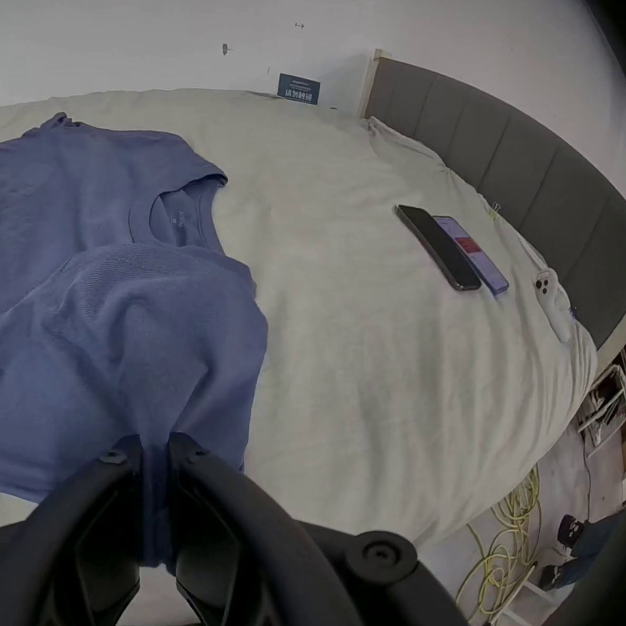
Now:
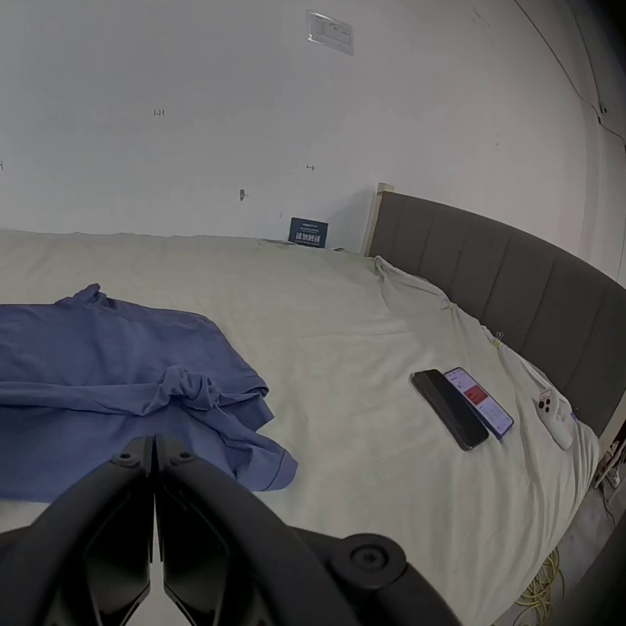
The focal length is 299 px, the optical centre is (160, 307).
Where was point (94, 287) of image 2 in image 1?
[60, 115]
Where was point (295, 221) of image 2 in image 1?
[284, 77]
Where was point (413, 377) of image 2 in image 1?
[398, 209]
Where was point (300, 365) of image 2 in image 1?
[269, 174]
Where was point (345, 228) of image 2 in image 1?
[339, 89]
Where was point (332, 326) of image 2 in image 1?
[310, 153]
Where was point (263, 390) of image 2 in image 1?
[224, 184]
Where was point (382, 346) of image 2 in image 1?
[364, 177]
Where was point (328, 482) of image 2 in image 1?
[293, 268]
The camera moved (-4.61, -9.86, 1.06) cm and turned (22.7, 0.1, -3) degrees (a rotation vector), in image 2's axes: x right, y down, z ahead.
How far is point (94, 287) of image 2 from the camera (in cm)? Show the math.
In image 1: (60, 115)
Lens distortion: too large to triangulate
Estimated depth ≈ 46.9 cm
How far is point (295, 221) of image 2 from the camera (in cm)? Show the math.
In image 1: (284, 77)
Lens distortion: too large to triangulate
Estimated depth ≈ 111.4 cm
